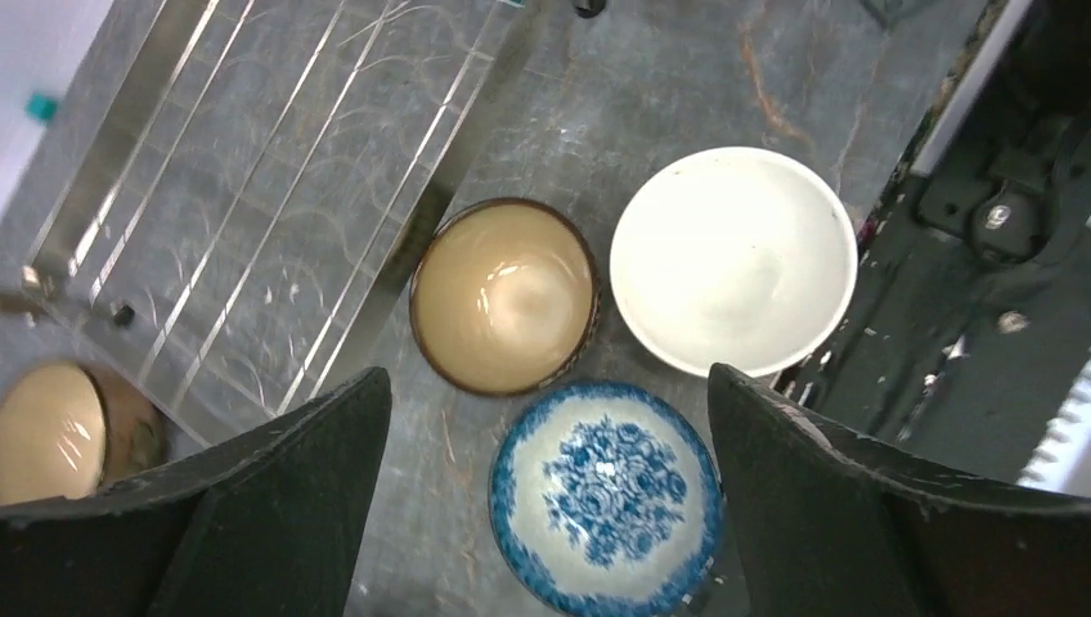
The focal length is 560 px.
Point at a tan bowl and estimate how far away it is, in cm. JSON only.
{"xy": [506, 279], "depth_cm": 35.5}
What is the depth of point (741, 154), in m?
0.277
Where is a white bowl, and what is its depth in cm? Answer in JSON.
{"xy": [732, 251], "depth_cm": 30.6}
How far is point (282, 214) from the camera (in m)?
0.439
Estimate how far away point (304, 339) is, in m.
0.415
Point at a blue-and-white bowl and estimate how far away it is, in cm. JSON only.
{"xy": [604, 489], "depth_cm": 32.3}
